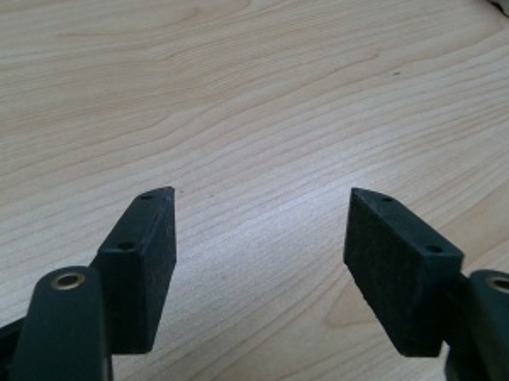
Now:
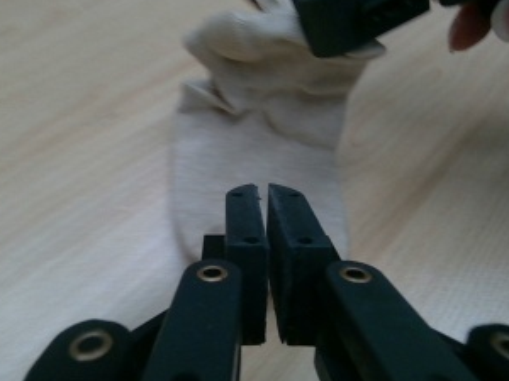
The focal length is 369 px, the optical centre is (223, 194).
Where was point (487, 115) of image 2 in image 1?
out of view
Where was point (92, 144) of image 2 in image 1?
[378, 89]
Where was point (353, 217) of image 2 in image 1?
out of view
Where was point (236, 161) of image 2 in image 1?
[508, 131]
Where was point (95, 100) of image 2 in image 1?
[373, 56]
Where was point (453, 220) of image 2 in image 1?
out of view
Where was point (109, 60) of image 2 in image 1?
[377, 28]
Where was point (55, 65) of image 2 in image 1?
[333, 21]
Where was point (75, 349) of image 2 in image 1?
on the gripper
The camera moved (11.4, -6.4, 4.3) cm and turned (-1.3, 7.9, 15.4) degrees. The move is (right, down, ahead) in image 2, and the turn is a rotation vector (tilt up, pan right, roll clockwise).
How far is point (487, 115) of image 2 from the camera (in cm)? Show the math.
Same point in image 1: out of view, so can't triangulate
Depth by eye ≈ 22.8 cm
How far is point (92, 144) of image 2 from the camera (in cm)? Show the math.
Same point in image 1: (378, 89)
Lens distortion: small
Without the rotation = (378, 89) rotated by (1.3, -7.9, -15.4) degrees = (290, 55)
Parallax in x = 290 - 92 = 198 px
Pixels from centre = 290 - 223 = 67 px
Depth = (focal length * move right - pixels from centre * move ahead) / parallax = (369 * 11.4 - 67 * 4.3) / 198 = (4206.6 - 288.1) / 198 = 3918.5 / 198 = 19.8 cm
